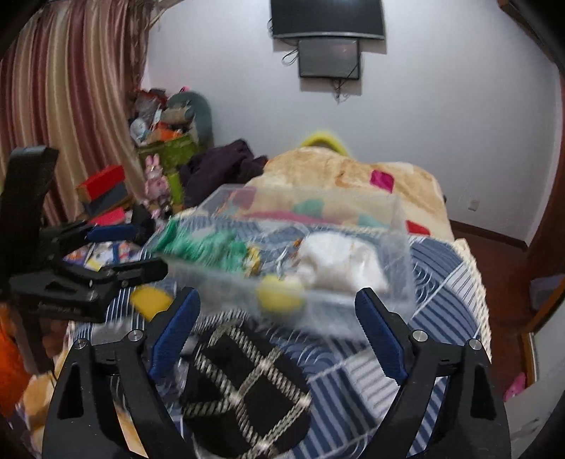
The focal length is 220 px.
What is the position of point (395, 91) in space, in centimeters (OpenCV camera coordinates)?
(76.3, -91.8, 101.9)

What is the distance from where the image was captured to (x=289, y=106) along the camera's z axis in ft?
4.43

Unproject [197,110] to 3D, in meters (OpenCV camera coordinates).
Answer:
(-0.628, -0.982, 1.449)

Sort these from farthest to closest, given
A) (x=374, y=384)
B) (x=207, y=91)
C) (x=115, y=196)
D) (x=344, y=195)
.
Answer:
(x=207, y=91)
(x=115, y=196)
(x=344, y=195)
(x=374, y=384)

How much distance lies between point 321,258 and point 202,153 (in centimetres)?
87.4

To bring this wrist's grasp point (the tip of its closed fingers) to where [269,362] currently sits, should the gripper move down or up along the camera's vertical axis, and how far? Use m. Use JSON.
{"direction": "down", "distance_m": 0.067}

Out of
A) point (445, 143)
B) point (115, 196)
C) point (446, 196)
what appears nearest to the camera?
point (115, 196)

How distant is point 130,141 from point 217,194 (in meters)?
1.71

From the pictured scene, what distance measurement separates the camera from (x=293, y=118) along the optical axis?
139.6cm

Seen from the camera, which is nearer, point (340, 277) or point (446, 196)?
point (340, 277)

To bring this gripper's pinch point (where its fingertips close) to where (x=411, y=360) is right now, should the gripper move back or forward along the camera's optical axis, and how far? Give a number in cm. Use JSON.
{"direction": "back", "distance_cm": 7.2}

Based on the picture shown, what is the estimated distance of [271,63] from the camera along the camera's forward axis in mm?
1186

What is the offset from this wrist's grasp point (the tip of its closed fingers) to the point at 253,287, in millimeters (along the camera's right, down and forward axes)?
(-20, 5, 41)

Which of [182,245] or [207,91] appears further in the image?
[207,91]

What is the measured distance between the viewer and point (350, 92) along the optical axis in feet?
3.76

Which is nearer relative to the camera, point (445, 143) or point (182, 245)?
point (182, 245)

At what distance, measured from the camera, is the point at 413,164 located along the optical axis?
125.2 centimetres

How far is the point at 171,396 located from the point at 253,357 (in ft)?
0.33

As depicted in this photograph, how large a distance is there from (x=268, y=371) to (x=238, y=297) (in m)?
0.07

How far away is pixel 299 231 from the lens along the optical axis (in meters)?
0.33

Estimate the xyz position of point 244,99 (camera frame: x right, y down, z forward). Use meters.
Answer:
(-0.242, -1.023, 1.415)

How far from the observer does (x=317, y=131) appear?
1395 mm

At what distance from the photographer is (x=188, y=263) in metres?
0.20

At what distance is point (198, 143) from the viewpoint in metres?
1.55

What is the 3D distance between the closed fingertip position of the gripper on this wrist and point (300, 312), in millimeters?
57

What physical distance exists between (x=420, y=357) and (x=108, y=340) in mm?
321

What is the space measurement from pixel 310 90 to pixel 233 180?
0.99 metres
